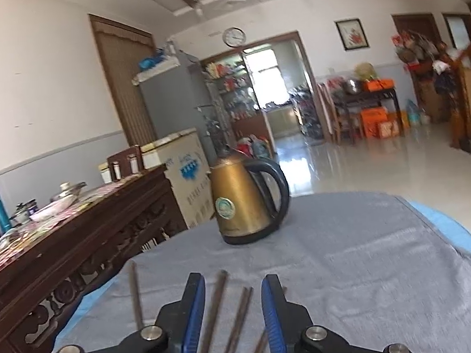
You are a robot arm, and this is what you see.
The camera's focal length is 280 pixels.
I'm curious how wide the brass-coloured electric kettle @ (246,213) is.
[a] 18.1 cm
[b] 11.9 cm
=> [a]
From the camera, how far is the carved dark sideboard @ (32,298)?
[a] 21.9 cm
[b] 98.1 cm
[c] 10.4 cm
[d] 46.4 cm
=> [d]
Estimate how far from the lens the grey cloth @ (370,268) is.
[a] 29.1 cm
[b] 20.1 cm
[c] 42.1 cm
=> [c]
